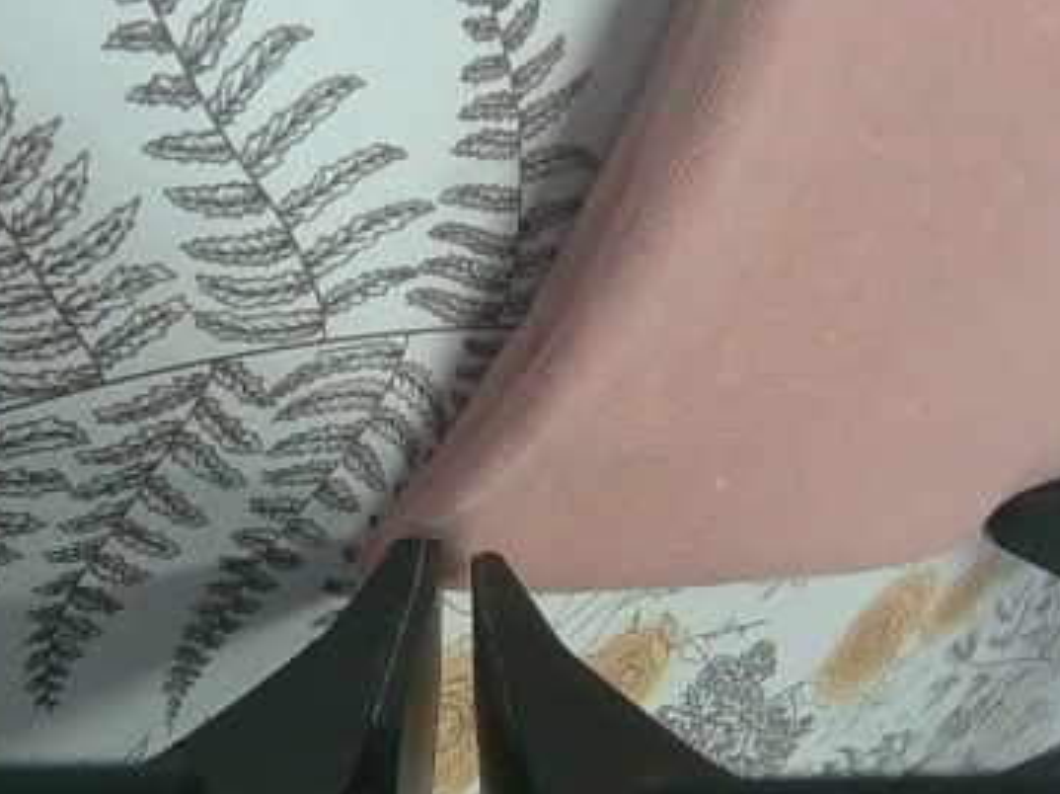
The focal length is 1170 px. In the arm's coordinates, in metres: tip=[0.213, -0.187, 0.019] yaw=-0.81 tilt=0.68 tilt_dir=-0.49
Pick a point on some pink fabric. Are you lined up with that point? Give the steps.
Pink fabric: at (1043, 63)
Going straight down, the gripper lands at: (428, 555)
Gap right in the picture ≈ 0.109 m
Gap up in the picture ≈ 0.043 m
Picture right, in the arm's axes = (cos(yaw), sin(yaw)) = (cos(-0.81), sin(-0.81)) = (0.689, -0.724)
Picture up, in the arm's axes = (-sin(yaw), cos(yaw)) = (0.724, 0.689)
Move = gap right × picture right + gap up × picture up = 0.109 × (0.689, -0.724) + 0.043 × (0.724, 0.689) = (0.106, -0.049) m
Target = tip + move = (0.213, -0.187) + (0.106, -0.049) = (0.319, -0.236) m
Length of the move = √(0.106² + (-0.049)²) = 0.117 m
Lined up (within 0.02 m)? 0.117 ≥ 0.02, so no
